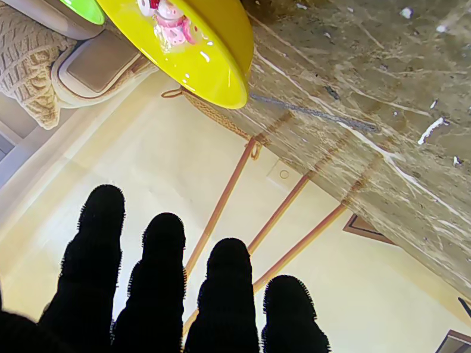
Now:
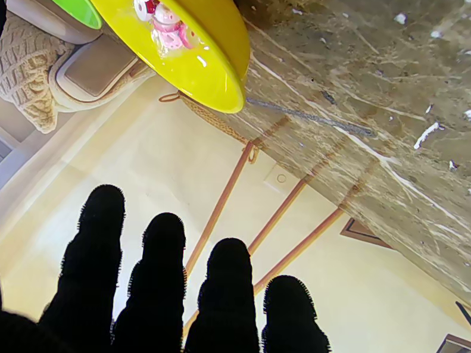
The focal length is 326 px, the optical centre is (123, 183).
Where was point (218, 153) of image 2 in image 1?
[220, 149]
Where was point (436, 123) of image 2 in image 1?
[441, 118]
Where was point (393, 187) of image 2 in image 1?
[396, 182]
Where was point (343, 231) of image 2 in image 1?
[346, 227]
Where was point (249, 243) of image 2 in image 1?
[250, 242]
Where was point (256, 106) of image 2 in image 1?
[259, 101]
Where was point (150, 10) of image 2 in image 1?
[154, 5]
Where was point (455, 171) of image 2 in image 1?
[459, 167]
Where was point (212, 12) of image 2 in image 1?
[216, 7]
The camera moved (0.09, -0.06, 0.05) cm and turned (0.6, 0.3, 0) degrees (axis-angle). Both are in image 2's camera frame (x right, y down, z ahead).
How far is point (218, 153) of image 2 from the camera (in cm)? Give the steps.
Same point in image 1: (220, 149)
Lens distortion: small
With the camera's turn undone = (220, 149) rotated by (-0.6, -0.3, 0) degrees = (218, 152)
Shift in y = 152 - 153 = -1 px, too small to triangulate
Depth by eye ~ 57.7 cm
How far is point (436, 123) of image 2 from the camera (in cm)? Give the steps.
Same point in image 1: (441, 118)
Lens distortion: too large to triangulate
Depth by eye ~ 17.6 cm
